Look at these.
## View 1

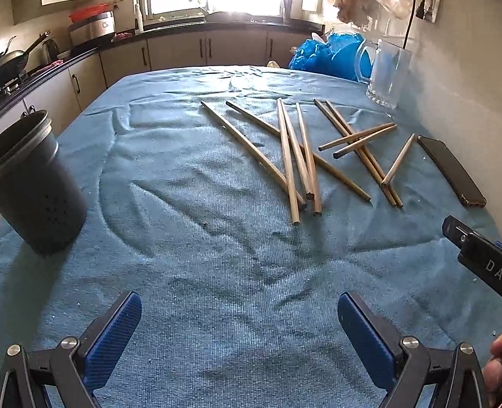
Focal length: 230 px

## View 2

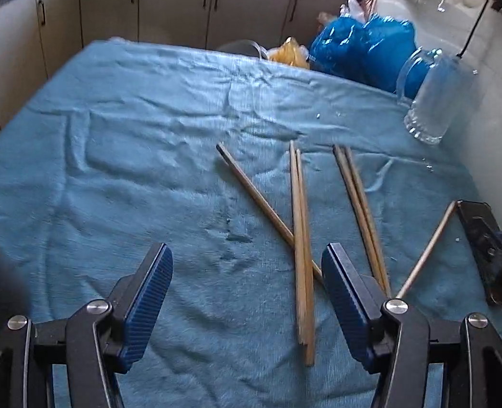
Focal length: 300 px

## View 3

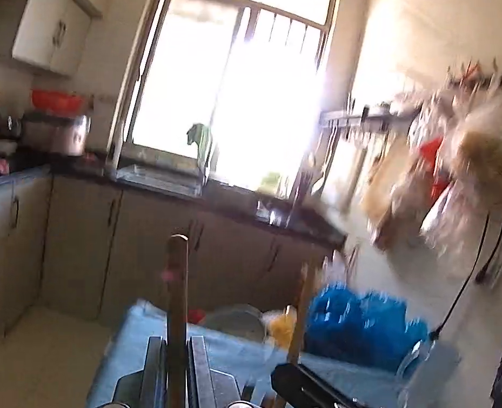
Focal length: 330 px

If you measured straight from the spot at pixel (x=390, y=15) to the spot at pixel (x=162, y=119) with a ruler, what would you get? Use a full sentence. The spot at pixel (x=390, y=15) and the spot at pixel (x=162, y=119) sit about 156.4 cm from each other.
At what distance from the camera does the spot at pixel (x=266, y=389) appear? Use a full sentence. The camera is separated from the spot at pixel (x=266, y=389) by 49.8 cm.
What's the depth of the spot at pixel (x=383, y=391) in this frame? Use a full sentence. The depth of the spot at pixel (x=383, y=391) is 60.0 cm.
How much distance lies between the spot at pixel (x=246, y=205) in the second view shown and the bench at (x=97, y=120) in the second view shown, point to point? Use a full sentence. The actual distance between the spot at pixel (x=246, y=205) in the second view shown and the bench at (x=97, y=120) in the second view shown is close to 21.4 cm.
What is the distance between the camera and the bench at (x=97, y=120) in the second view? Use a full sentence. As far as I can tell, the bench at (x=97, y=120) in the second view is 31.7 cm from the camera.
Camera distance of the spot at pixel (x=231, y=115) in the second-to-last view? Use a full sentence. The distance from the camera to the spot at pixel (x=231, y=115) in the second-to-last view is 36.6 cm.
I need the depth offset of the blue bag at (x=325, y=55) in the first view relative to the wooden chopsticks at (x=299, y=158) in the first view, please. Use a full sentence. Taking the wooden chopsticks at (x=299, y=158) in the first view as the reference, the blue bag at (x=325, y=55) in the first view is farther away by 41.9 cm.
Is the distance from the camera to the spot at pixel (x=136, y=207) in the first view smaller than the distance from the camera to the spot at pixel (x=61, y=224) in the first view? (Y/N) N
